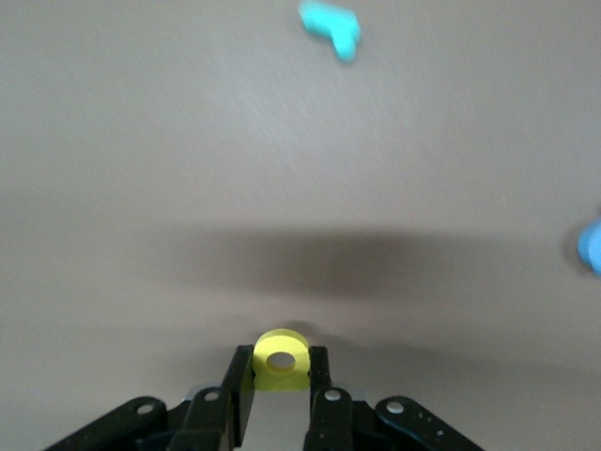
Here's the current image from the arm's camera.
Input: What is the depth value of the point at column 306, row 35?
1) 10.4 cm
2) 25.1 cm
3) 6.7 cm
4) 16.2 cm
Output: 4
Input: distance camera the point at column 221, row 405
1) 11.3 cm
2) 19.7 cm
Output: 1
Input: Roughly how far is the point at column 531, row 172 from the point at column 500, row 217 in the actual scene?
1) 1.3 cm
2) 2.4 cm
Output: 2
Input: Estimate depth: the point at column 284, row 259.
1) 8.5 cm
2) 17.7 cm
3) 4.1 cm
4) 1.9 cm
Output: 2
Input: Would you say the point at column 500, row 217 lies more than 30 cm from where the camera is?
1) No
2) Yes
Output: 1
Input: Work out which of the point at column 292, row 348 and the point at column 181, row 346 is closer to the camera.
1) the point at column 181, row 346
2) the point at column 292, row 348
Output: 2
